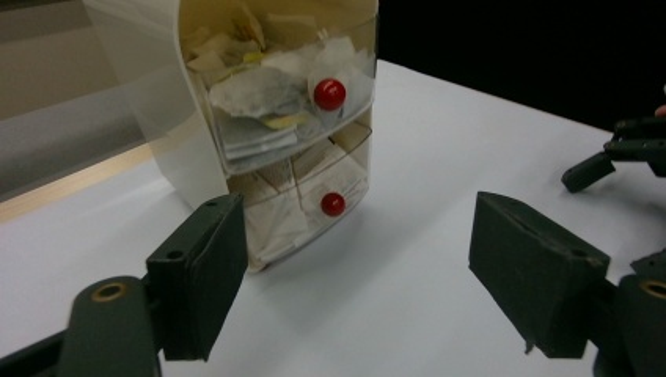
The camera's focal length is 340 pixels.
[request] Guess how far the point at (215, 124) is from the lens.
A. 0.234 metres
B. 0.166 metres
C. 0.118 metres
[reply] B
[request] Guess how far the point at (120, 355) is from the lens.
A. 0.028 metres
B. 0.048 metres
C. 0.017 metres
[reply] B
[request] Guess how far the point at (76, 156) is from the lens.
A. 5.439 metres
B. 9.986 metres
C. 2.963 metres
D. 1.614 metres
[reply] D
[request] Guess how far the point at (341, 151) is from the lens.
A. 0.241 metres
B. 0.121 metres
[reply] A
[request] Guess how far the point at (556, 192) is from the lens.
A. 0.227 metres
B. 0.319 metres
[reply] B
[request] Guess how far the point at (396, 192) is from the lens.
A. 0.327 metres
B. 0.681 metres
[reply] A
